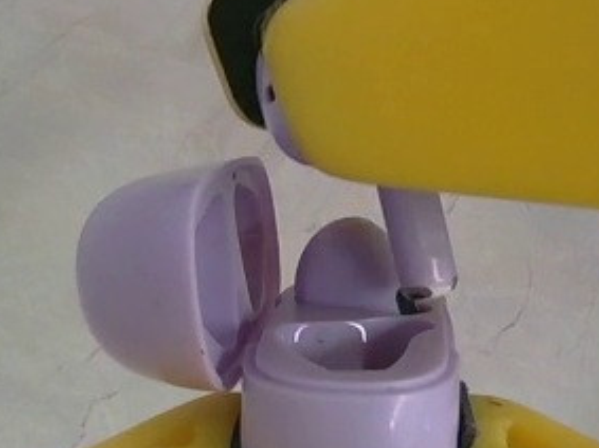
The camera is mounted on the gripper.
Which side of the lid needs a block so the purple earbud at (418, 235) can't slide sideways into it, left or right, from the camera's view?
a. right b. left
a
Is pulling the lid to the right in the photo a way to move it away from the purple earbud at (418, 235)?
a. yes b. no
b
